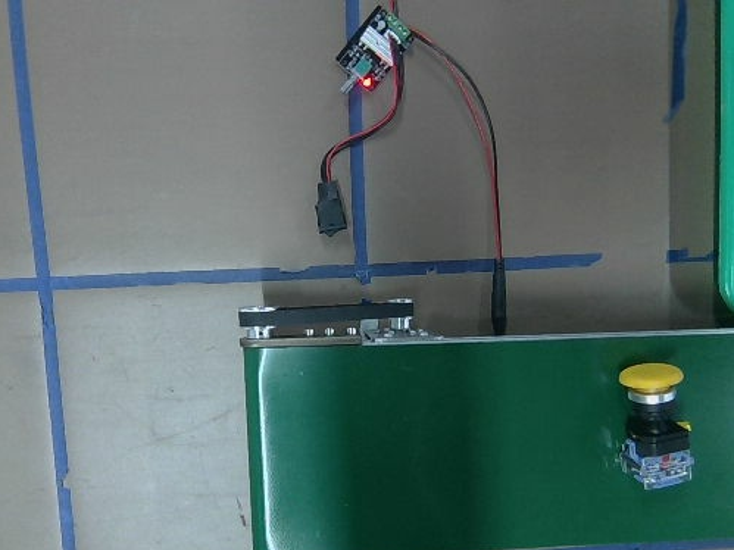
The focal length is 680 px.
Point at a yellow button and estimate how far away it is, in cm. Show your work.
Pixel: (652, 378)
Endpoints: (620, 378), (683, 378)
Apparent size = 683 - 620 = 63 px
Real size ≈ 4.1 cm
Depth = focal length * real size / apparent size = 680 * 4.1 / 63 = 44.3 cm
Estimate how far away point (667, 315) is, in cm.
53.5
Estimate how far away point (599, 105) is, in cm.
51.0
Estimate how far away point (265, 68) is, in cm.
49.6
